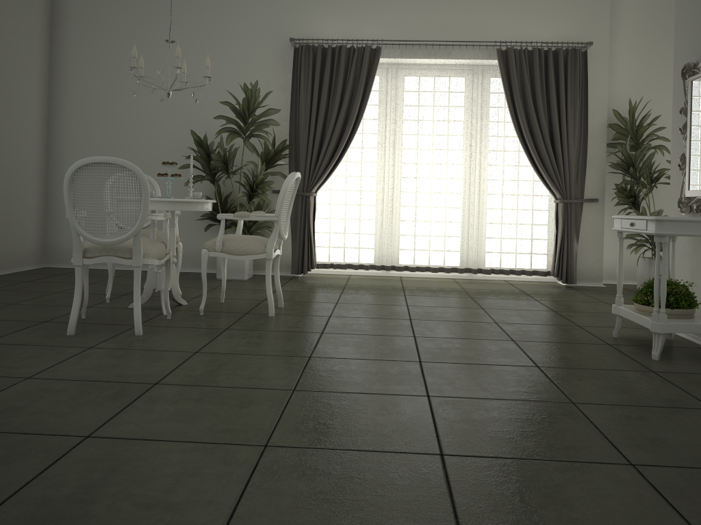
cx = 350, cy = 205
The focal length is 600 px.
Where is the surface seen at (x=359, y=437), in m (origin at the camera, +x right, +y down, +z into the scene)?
(0.03, 0.82, 2.13)

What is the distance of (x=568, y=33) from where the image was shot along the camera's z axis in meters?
6.74

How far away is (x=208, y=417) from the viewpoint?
228 cm

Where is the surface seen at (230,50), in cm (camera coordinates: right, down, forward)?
(-138, -179, 695)

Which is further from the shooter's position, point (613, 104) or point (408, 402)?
point (613, 104)

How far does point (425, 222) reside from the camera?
676 centimetres

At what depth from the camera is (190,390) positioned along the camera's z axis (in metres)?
2.60

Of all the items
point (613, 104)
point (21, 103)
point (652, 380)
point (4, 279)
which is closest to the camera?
point (652, 380)

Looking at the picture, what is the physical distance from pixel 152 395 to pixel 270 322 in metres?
1.65

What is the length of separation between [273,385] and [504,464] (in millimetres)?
1143

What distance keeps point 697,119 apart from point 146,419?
3640 mm

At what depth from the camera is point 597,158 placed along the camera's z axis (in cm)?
672

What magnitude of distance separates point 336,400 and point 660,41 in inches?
250

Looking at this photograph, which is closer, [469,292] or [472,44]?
[469,292]

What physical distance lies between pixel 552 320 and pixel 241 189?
3.82 meters

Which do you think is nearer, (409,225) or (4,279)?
(4,279)

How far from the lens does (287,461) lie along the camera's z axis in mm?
1908

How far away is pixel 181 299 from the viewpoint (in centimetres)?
470

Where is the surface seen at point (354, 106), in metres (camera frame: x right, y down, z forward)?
(0.04, -1.08, 6.60)

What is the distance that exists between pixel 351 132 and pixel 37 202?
3.67 m

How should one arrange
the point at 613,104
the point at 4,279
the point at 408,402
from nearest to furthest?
the point at 408,402, the point at 4,279, the point at 613,104

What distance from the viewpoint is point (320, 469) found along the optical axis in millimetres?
1861

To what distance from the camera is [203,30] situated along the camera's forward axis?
6.97 m
